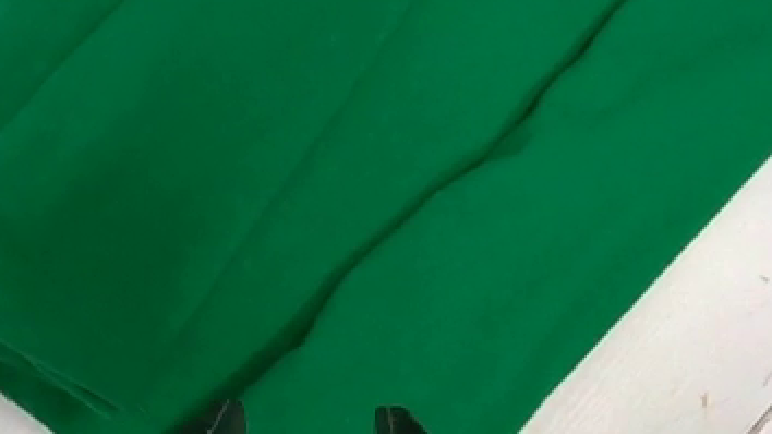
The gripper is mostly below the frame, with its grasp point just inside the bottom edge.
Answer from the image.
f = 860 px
How deep is the green cloth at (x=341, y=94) relative to the fingertips, in the gripper's pointing direction? Measure in centimeters. No need to be exact. Answer: about 11 cm
